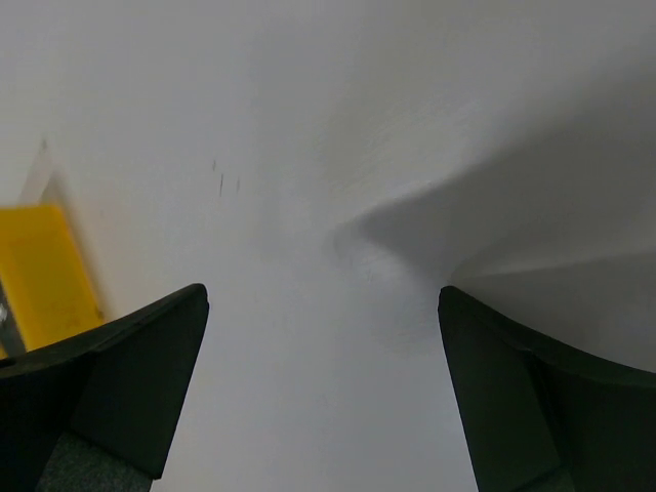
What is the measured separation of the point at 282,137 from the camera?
18.6cm

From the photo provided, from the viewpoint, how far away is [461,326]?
0.403ft

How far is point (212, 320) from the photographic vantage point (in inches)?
10.09

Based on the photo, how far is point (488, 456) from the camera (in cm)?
10.1

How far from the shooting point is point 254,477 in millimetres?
265

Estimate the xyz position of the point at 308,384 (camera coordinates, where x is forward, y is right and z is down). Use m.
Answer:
(0.211, -0.015, 0.075)

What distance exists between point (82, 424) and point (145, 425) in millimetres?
27

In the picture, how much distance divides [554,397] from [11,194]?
602 mm

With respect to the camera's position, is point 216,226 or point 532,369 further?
point 216,226

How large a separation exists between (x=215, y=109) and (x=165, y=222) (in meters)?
0.10

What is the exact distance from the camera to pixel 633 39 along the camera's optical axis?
4.03 inches

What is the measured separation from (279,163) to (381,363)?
103 mm

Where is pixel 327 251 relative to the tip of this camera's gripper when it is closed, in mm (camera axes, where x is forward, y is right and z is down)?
(34, 1, -15)

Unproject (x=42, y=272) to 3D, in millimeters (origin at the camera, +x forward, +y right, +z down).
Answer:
(364, -270, 27)

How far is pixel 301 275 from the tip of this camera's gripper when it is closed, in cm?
4.9

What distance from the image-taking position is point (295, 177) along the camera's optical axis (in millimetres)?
186

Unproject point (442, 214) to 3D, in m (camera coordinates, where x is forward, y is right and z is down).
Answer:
(0.145, 0.038, -0.010)

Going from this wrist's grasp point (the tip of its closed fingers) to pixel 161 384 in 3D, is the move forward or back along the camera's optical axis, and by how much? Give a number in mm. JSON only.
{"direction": "back", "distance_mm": 38}

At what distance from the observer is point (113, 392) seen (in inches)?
3.47

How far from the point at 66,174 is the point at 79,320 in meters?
0.14

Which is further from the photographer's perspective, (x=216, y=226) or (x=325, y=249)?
(x=216, y=226)

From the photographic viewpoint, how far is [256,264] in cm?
21.6

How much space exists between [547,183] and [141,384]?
0.13 metres

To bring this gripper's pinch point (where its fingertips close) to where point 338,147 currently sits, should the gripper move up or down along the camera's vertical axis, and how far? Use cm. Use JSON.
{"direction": "up", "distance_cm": 5.9}

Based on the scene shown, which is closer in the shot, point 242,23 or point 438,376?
point 438,376

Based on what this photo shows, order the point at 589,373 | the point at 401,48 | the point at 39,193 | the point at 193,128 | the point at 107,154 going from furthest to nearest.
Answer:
the point at 39,193, the point at 107,154, the point at 193,128, the point at 401,48, the point at 589,373

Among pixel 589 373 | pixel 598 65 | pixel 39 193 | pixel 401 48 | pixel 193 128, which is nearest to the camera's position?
pixel 589 373
